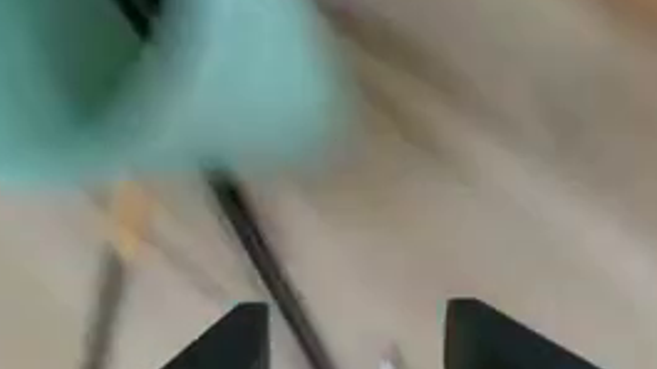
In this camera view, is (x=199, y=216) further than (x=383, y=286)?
Yes

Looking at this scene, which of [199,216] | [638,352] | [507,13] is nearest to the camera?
[638,352]

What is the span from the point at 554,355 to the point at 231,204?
7.28 inches

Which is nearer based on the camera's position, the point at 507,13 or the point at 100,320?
the point at 507,13

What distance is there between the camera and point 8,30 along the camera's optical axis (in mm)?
192

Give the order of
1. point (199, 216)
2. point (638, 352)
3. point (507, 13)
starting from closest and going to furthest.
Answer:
point (638, 352) → point (507, 13) → point (199, 216)

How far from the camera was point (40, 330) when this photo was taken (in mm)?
292

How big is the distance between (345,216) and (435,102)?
1.73 inches

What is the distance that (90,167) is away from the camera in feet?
0.513

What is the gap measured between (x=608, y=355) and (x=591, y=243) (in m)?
0.030

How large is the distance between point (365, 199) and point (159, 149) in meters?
0.102

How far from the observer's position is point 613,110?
0.221 m

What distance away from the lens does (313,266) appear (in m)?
0.251

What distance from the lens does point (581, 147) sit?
224 mm

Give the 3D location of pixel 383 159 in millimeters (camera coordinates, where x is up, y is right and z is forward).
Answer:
(7, 16, 245)

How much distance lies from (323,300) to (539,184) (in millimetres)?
74

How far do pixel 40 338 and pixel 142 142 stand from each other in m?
0.170

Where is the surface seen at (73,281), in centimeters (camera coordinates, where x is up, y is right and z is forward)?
(-3.5, -9.3, 28.7)

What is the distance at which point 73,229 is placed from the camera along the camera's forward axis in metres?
0.289

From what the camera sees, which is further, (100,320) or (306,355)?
(100,320)

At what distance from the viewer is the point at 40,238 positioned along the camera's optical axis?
295 millimetres

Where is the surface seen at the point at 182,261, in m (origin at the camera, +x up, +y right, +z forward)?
(-0.026, -0.050, 0.270)

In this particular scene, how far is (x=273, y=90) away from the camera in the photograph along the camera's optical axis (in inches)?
7.18
